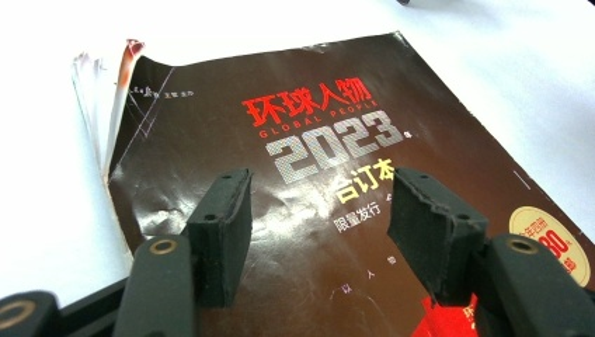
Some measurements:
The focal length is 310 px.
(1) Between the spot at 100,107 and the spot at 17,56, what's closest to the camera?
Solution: spot at 100,107
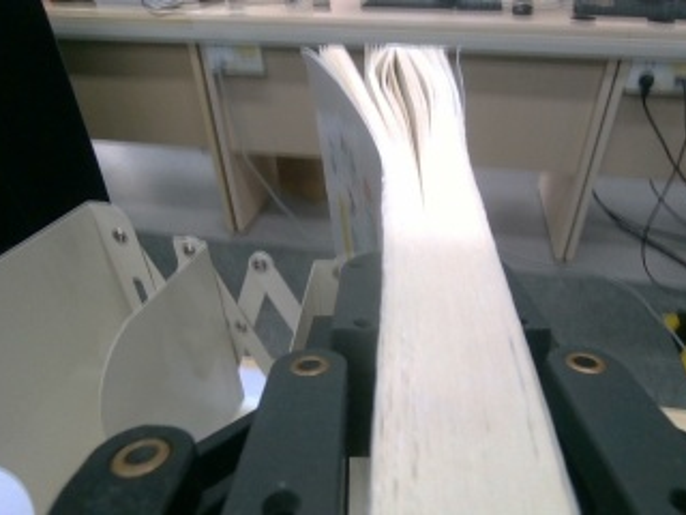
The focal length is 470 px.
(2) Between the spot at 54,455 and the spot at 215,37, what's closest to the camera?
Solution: spot at 54,455
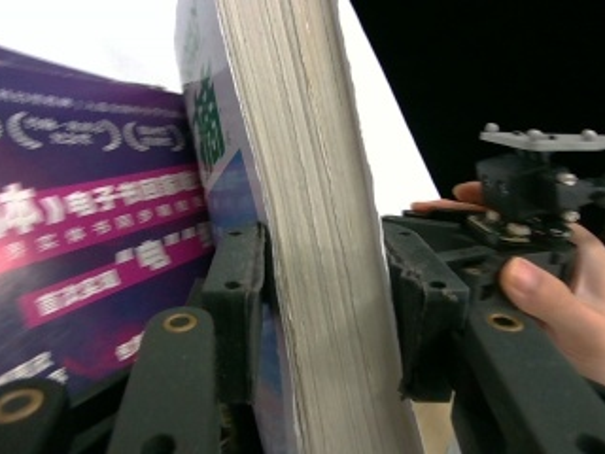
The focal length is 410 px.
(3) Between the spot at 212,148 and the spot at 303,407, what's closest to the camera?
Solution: spot at 303,407
